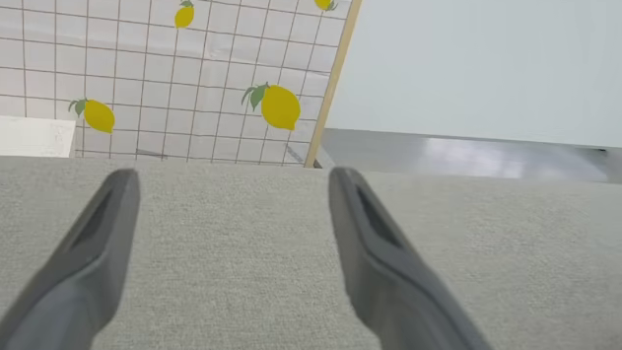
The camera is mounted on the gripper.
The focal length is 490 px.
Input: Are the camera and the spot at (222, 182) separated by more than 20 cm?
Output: yes
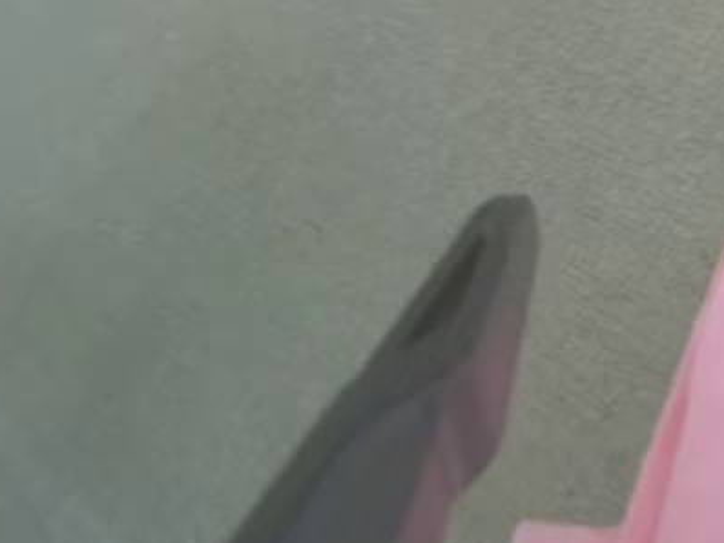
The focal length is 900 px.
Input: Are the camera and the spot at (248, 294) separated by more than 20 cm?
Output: yes
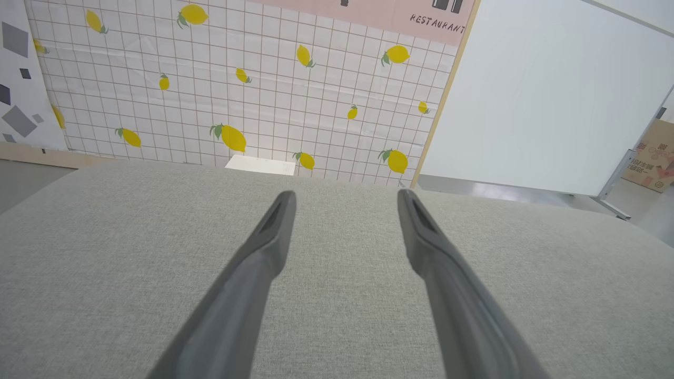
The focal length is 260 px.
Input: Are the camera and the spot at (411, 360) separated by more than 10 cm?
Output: yes
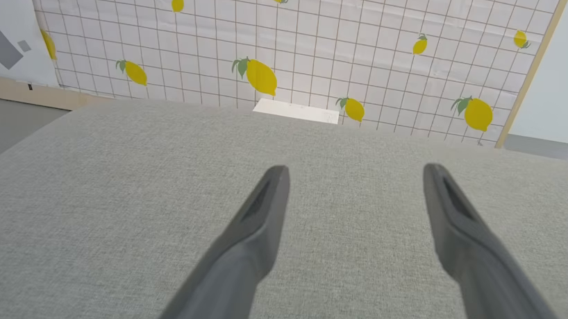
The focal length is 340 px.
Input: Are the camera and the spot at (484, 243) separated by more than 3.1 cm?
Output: yes
